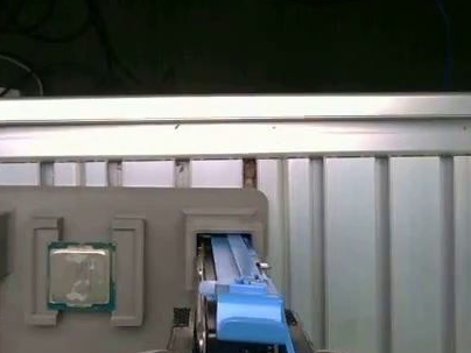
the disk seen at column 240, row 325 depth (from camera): 11.8 cm.
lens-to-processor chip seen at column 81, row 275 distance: 25.1 cm.
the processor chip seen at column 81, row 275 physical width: 3.6 cm.
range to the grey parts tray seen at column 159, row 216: 26.4 cm.
